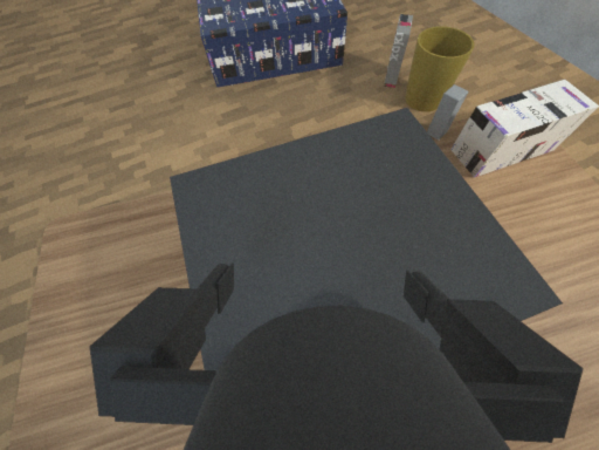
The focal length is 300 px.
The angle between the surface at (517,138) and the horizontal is 89°.
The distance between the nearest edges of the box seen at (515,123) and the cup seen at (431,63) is 6.0 cm.
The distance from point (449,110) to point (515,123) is 6.4 cm.
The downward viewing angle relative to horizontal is 61°.
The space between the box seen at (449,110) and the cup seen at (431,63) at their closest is 2.0 cm.
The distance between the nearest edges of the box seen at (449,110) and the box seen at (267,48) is 16.6 cm.
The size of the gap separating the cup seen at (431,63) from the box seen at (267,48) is 9.8 cm.
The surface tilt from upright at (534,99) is 90°.
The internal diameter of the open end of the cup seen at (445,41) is 5.6 cm.
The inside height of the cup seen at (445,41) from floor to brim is 7.3 cm.
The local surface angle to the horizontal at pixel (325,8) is 1°.
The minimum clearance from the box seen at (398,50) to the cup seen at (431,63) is 1.2 cm.
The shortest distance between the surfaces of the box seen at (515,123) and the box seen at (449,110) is 1.9 cm.
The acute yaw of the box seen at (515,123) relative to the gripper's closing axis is 22°.
